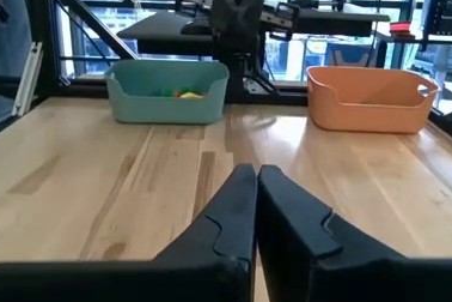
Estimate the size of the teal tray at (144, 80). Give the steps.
True size ≈ 18.7 cm
Edge pixels: (107, 90), (225, 93)
Size in pixels = sqrt((225 - 107)^2 + (93 - 90)^2) = 118 px
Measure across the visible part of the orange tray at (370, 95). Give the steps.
True size ≈ 19.1 cm
Edge pixels: (308, 96), (431, 103)
Size in pixels = sqrt((431 - 308)^2 + (103 - 96)^2) = 123 px
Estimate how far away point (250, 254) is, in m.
0.06
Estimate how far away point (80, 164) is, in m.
0.50
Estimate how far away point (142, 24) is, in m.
1.25
